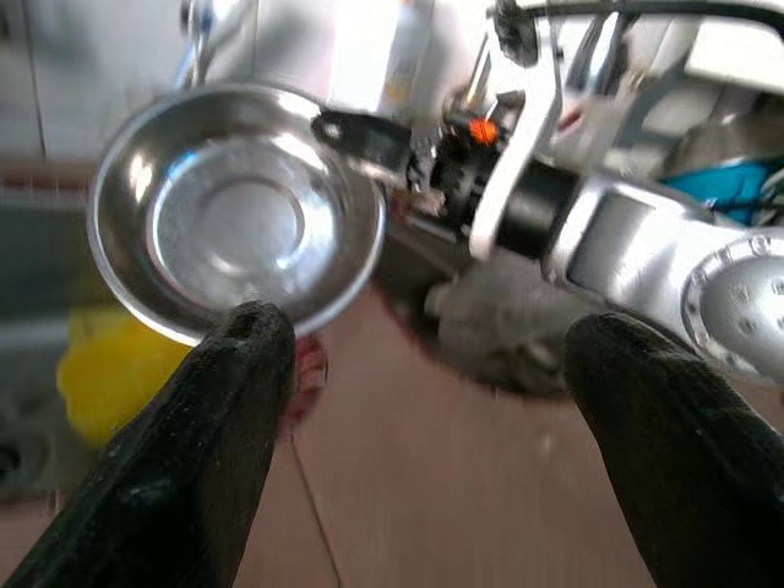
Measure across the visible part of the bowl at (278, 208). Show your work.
True size ≈ 14.4 cm
Endpoints: (87, 224), (382, 200)
Size in the image = √((382 - 87)² + (224 - 200)²) = 296 px
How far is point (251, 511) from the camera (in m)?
0.079
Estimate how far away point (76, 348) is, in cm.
41.5
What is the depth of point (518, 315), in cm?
58.0
